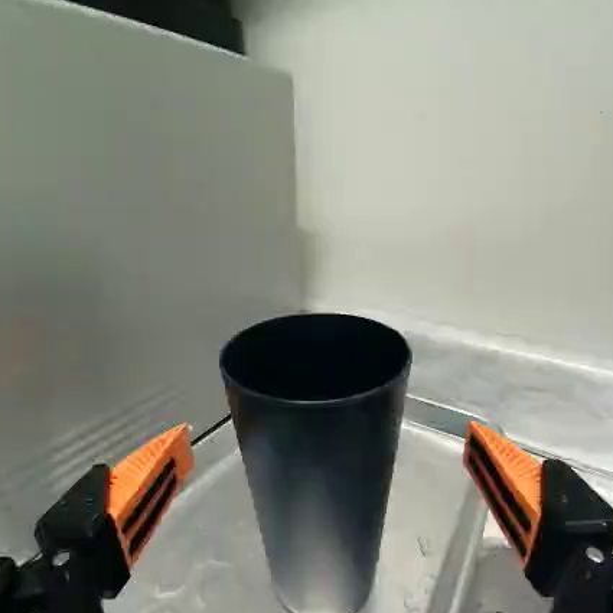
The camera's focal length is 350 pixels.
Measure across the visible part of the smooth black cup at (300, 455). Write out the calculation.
Real span ≈ 17.4 cm
Endpoints: (279, 600), (322, 314)
Span in pixels = √((322 − 279)² + (600 − 314)²) = 289 px
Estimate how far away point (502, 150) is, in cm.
29.8
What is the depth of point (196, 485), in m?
0.303
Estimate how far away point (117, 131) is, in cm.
19.4
